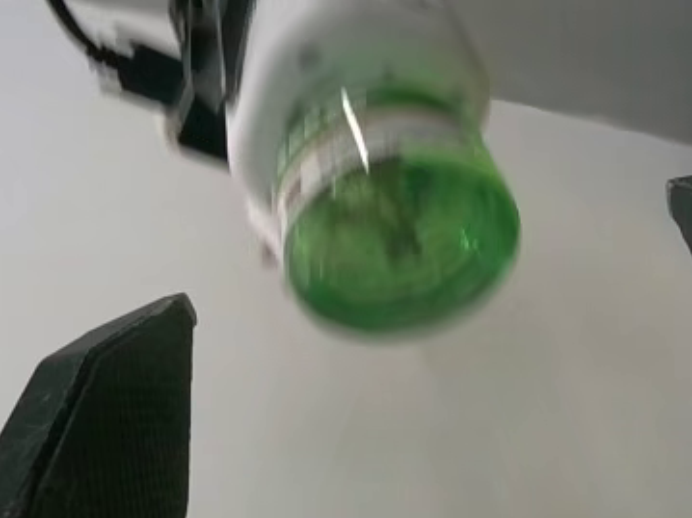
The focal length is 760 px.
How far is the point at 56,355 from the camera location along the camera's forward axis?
92 millimetres

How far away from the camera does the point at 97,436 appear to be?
79mm

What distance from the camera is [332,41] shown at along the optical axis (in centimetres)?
15.8

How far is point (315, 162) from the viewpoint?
0.141m

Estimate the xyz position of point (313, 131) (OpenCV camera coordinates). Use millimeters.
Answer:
(-6, -25, 148)

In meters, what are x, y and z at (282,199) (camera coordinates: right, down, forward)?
(-0.012, -0.011, 0.146)

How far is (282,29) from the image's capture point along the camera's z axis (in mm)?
161

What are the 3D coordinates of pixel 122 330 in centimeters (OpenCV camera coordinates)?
(-2.8, 0.9, 9.6)

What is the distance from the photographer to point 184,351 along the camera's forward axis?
0.106m

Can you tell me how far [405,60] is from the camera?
15.7cm

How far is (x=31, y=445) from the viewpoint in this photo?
0.245 feet

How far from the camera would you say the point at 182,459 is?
0.097m
